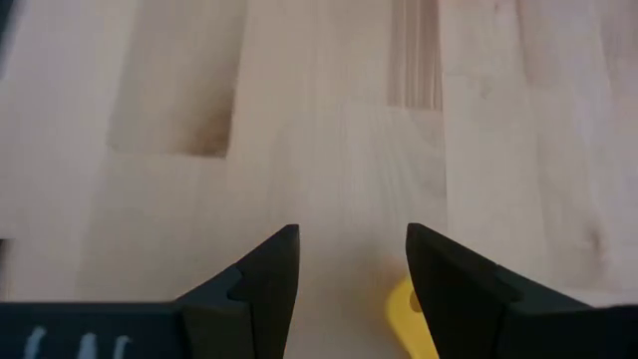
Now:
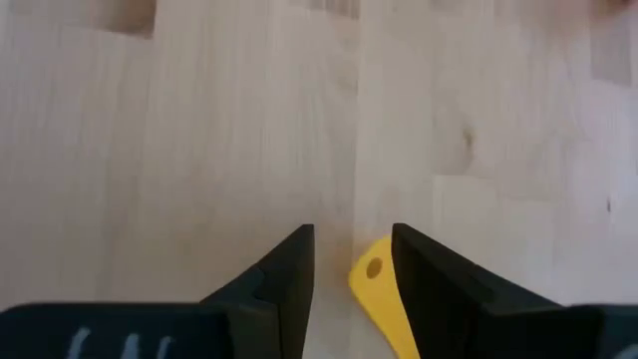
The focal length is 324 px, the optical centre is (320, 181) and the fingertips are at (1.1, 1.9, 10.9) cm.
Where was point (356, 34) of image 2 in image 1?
[440, 126]
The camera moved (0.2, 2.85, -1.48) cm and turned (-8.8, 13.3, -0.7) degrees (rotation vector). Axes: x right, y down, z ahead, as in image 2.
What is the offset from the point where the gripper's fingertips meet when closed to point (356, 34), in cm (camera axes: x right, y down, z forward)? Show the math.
Same point in image 1: (440, 126)
Lens distortion: small
Without the rotation = (440, 126) rotated by (8.8, -13.3, 0.7) degrees = (364, 79)
Shift in y = 79 - 34 = 45 px
Pixels from centre = 79 - 181 = -102 px
Depth = (focal length × move down - pixels from centre × move ahead) / shift = (324 × 2.85 - (-102) × (-1.48)) / 45 = (923.4 - 150.96) / 45 = 772.44 / 45 = 17.2 cm
Right of the camera = (x - centre x) × depth / focal length = (356 - 320) × 17.2 / 324 = 1.9 cm
Down from the camera = (y - centre y) × depth / focal length = (34 - 181) × 17.2 / 324 = -7.8 cm
From the fingertips = (right, down, depth) - fingertips = (1.9, -7.8, 17.2) - (1.1, 1.9, 10.9) = (0.8, -9.7, 6.3) cm
Would the fingertips close on that exact spot? no
